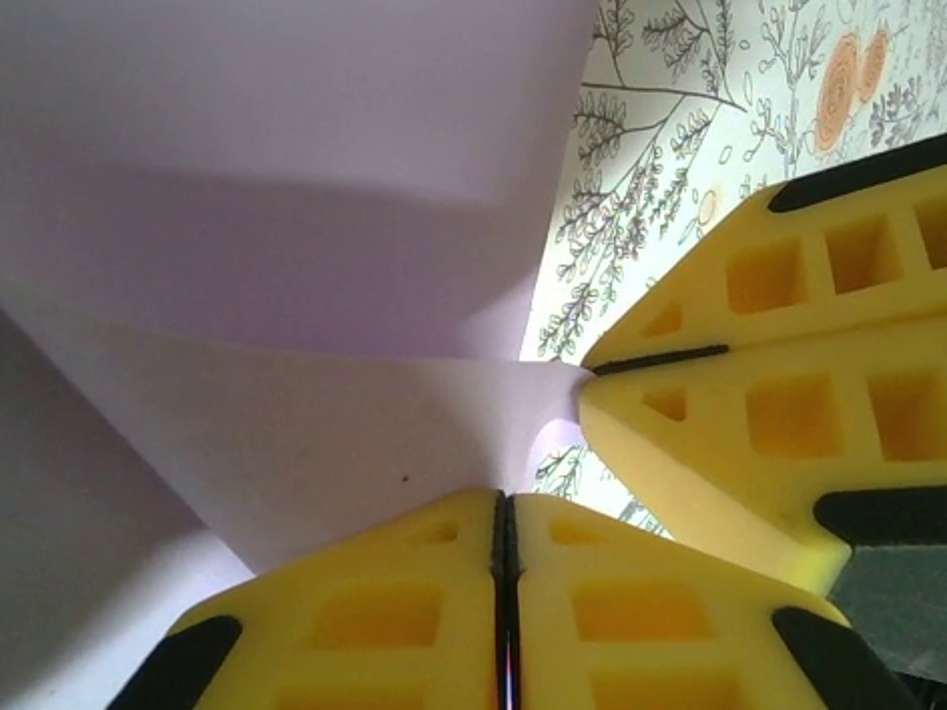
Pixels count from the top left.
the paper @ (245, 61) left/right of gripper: left
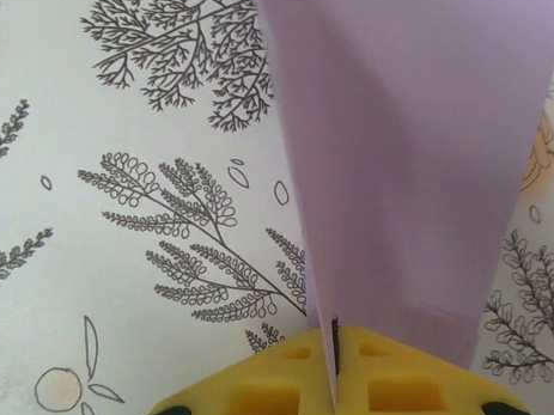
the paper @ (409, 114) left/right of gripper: right
